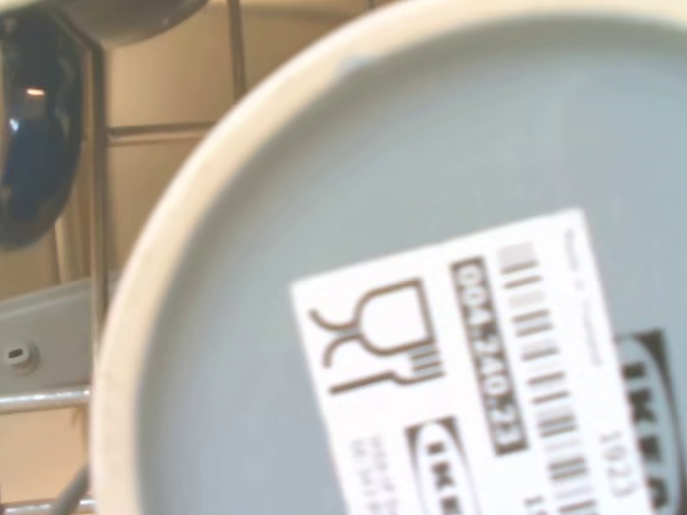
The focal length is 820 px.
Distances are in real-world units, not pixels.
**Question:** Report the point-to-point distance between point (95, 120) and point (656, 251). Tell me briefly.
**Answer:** Somewhere around 141mm.

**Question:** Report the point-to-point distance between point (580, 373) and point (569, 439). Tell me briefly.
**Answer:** Somewhere around 6mm.

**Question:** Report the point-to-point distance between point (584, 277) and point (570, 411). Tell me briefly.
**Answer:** Somewhere around 12mm.

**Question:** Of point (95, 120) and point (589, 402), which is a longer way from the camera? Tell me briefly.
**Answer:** Point (95, 120), I'd say.

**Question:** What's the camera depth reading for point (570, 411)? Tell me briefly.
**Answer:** Somewhere near 75mm.

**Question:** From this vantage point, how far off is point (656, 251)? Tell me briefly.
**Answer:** It's 76mm away.

